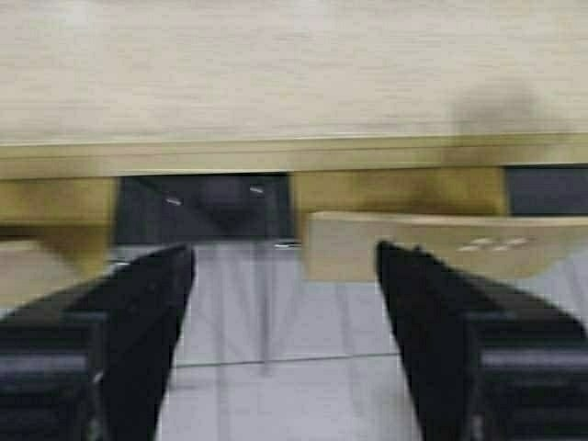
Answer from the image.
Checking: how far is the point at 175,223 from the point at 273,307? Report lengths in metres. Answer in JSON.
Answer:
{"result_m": 0.285}
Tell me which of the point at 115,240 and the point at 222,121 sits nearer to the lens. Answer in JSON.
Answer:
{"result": "point at 222,121"}
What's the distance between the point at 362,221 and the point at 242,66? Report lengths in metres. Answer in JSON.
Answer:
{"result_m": 0.234}
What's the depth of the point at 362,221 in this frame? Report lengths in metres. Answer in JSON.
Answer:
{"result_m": 0.611}
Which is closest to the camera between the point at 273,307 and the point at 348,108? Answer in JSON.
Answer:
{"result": "point at 348,108"}
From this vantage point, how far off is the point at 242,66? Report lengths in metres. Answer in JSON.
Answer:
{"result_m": 0.693}
